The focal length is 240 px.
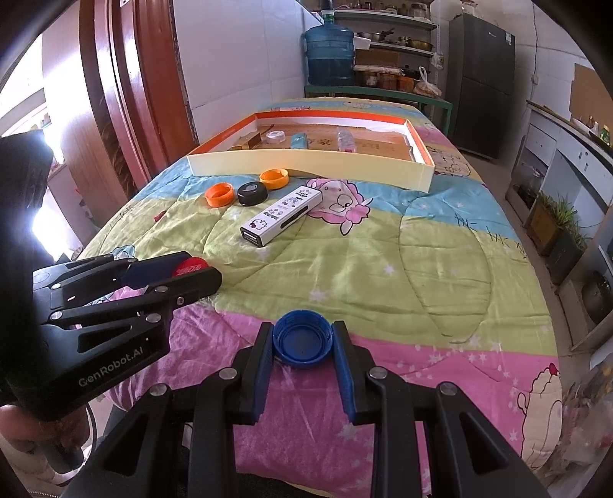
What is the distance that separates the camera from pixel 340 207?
0.208 m

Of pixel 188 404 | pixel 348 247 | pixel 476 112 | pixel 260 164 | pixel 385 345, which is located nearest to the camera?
pixel 188 404

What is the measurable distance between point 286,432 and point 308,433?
1.0 centimetres

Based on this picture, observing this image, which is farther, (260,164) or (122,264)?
(260,164)

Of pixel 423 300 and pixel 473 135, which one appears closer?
pixel 423 300

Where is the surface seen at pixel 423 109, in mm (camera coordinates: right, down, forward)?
(1160, -1535, 1674)

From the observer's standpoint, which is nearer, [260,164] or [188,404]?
[188,404]

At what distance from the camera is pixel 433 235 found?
17.7cm

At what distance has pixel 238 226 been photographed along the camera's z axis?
0.652ft

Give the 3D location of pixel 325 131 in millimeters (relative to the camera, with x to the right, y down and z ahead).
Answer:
(38, -238, 360)

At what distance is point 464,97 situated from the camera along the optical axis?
127.8 cm

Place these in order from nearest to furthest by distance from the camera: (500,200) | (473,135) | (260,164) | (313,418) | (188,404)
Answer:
(188,404) < (313,418) < (260,164) < (500,200) < (473,135)

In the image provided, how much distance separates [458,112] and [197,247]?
7.736 feet

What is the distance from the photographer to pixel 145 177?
0.368 meters

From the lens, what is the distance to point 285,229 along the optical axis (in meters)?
0.189

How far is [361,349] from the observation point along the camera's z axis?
95 millimetres

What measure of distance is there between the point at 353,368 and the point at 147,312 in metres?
0.096

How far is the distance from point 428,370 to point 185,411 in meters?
0.118

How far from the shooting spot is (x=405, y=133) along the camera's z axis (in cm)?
34.2

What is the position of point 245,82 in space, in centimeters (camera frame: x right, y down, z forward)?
(-16.3, -51.1, 48.5)

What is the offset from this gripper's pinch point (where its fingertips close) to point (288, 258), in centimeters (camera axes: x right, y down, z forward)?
(-1.2, -4.3, 3.9)

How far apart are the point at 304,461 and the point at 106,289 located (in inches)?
6.00

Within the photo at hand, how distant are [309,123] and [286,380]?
0.436 metres

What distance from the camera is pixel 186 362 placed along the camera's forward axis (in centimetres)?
11.6

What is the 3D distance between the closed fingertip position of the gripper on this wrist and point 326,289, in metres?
0.033

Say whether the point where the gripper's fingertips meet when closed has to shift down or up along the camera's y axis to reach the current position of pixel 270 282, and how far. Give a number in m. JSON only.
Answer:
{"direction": "up", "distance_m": 0.027}

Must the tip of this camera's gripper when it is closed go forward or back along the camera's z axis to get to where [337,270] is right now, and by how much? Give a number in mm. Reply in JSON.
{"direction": "forward", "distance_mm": 29}
